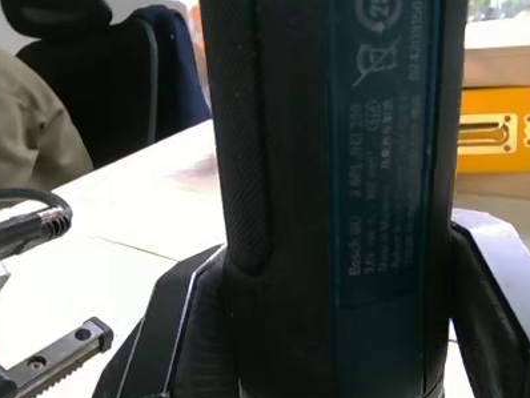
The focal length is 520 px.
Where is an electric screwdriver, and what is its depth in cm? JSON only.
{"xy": [334, 12], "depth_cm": 5.9}
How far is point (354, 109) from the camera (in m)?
0.063
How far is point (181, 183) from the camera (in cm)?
55.6
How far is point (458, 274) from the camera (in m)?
0.077
